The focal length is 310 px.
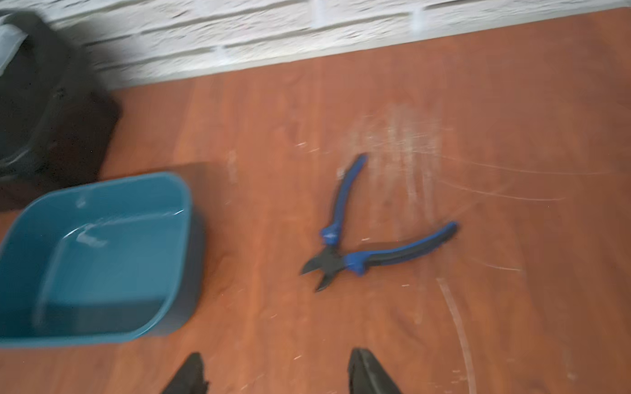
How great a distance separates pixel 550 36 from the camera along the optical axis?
1.347 ft

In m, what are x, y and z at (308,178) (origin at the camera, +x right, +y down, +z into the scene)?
(-0.011, -0.021, 0.368)

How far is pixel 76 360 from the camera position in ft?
1.043

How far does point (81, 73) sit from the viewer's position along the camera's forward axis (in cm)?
40.8

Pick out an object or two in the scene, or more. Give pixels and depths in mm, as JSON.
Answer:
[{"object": "storage box", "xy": [86, 259], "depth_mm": 368}]

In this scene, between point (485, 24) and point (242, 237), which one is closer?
point (242, 237)

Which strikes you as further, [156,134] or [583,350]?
[156,134]

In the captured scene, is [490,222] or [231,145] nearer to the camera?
[490,222]

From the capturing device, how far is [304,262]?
32.1cm

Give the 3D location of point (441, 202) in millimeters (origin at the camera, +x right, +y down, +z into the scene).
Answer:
(125, 5, 326)

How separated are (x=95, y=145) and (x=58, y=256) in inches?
6.11

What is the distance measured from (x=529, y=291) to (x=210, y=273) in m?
0.304

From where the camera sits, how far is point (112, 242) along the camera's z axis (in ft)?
1.222

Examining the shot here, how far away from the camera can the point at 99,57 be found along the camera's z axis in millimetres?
494

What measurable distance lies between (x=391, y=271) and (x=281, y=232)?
0.396ft

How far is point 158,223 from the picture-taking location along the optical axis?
1.231ft

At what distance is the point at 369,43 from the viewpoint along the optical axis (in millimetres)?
467

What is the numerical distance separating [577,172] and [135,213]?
496 mm
